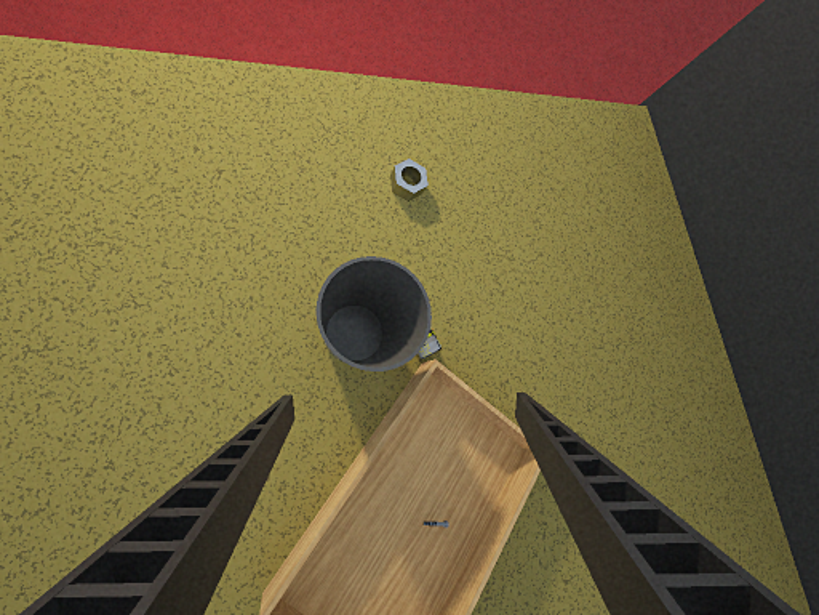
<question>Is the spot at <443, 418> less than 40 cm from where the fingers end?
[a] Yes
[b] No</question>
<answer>[a] Yes</answer>
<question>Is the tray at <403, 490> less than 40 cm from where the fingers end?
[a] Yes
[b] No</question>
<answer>[a] Yes</answer>
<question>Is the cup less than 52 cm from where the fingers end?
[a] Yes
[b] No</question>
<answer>[a] Yes</answer>
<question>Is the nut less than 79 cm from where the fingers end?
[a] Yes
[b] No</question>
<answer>[a] Yes</answer>
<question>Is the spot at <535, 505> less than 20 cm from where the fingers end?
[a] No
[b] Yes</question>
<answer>[a] No</answer>
